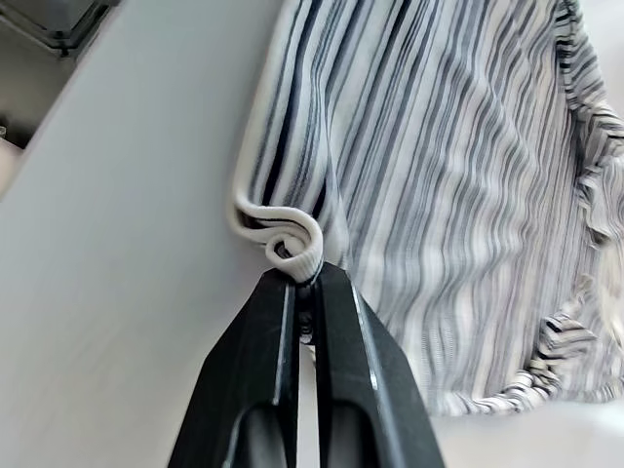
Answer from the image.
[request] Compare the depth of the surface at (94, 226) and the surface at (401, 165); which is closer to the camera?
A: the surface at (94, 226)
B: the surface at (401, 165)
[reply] A: the surface at (94, 226)
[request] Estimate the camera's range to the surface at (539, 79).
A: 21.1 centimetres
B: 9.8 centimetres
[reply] A: 21.1 centimetres
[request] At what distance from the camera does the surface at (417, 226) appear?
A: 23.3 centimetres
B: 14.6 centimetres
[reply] B: 14.6 centimetres
